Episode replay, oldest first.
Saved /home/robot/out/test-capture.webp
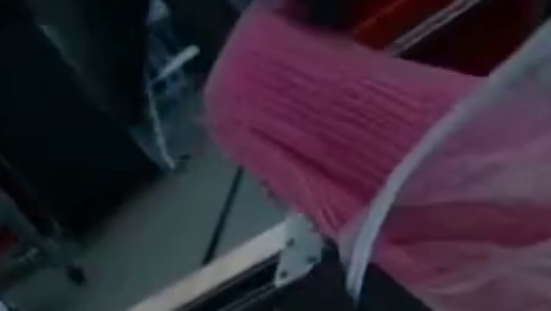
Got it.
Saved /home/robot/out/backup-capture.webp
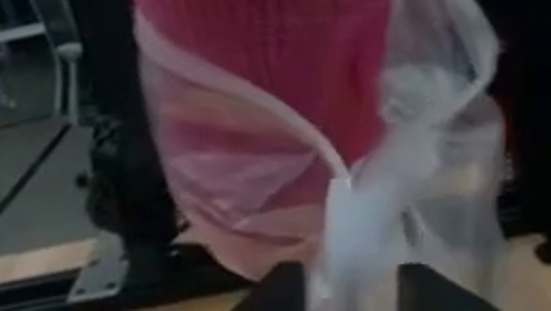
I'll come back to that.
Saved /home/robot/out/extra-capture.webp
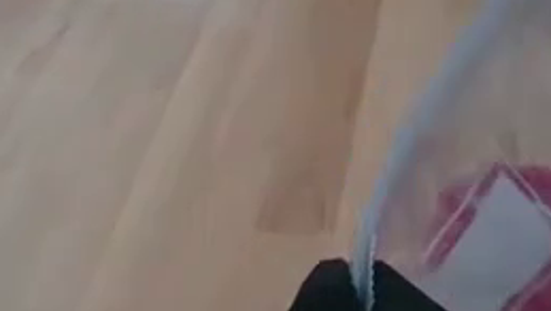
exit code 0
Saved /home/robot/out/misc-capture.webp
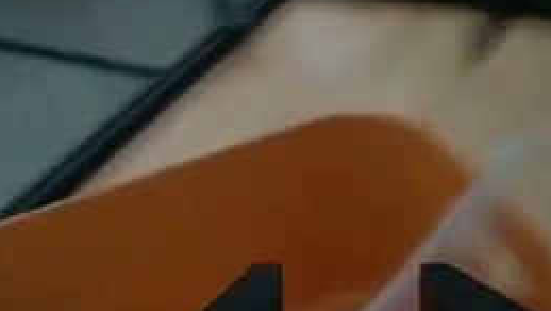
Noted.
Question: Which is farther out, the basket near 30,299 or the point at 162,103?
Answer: point at 162,103

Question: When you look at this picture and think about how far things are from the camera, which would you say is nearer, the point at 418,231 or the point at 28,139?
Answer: point at 418,231

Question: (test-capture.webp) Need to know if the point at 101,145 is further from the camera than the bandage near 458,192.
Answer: Yes.

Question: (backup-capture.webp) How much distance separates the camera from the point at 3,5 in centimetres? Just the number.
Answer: 474.7

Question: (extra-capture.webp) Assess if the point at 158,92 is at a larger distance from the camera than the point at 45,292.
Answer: Yes.

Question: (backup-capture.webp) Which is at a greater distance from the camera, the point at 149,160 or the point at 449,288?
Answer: point at 149,160

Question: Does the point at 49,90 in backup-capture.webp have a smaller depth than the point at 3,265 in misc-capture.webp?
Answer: No.

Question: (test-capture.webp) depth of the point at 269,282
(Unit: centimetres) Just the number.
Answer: 65.2

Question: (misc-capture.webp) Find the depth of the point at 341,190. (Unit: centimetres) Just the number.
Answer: 37.3

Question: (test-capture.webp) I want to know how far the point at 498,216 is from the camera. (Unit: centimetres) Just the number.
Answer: 10.9

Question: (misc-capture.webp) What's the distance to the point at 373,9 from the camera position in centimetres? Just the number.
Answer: 71.0

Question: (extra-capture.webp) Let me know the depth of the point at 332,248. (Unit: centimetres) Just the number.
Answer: 33.5

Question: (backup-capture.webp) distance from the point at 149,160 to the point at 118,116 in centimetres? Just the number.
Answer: 4.9

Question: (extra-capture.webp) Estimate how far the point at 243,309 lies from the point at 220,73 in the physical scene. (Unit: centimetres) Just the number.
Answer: 18.5

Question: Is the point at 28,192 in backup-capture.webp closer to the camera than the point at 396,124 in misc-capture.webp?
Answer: No.

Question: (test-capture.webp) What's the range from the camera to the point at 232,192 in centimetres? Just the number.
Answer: 370.9

